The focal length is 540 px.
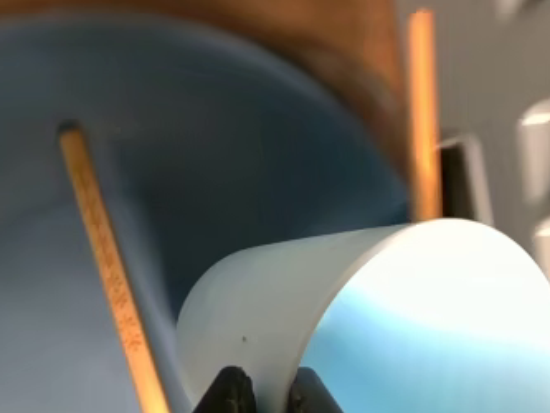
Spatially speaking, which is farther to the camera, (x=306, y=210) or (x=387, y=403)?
(x=306, y=210)

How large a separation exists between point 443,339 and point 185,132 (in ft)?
0.337

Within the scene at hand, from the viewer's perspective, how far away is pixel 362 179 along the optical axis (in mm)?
177

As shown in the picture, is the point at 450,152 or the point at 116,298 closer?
the point at 116,298

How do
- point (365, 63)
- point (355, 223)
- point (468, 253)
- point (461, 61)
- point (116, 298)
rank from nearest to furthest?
point (468, 253) < point (116, 298) < point (355, 223) < point (461, 61) < point (365, 63)

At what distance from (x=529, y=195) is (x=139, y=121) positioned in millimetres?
139

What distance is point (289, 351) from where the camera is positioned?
85 mm

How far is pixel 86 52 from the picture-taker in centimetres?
15.6

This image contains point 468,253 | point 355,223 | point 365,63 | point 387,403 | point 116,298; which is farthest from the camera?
point 365,63

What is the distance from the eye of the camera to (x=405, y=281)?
0.140m

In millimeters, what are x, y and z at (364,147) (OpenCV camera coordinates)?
(28, -19, 173)

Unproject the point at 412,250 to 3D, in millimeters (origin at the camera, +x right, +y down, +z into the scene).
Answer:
(33, 11, 132)

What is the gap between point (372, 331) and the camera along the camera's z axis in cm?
15.0

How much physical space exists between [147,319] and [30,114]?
0.250 feet

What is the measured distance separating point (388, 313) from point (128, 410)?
93 millimetres

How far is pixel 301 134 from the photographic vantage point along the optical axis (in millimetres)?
178

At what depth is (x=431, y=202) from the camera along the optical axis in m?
0.170

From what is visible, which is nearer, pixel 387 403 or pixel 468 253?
pixel 468 253

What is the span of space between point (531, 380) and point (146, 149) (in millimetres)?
130

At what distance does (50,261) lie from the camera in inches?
6.74

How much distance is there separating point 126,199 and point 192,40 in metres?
0.058

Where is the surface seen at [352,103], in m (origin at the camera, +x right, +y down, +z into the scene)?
(0.033, -0.044, 0.231)

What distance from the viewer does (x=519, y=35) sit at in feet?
0.636
